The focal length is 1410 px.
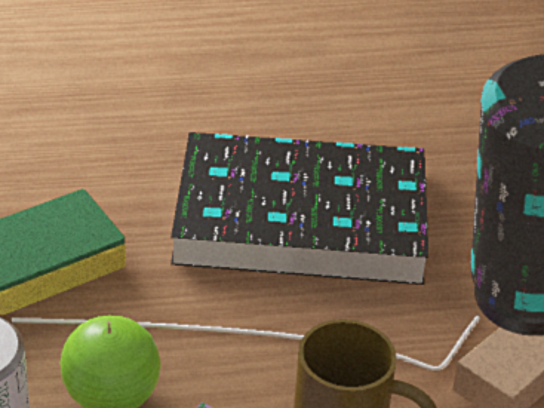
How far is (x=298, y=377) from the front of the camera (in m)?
0.981

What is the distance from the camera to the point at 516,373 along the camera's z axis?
40.91 inches

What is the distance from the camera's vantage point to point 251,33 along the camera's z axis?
1.419 metres

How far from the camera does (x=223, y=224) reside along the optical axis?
1.149 m

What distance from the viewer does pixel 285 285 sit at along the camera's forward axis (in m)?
1.143

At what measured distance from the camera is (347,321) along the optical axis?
1002mm

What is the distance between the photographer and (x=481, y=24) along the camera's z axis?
1.448 m
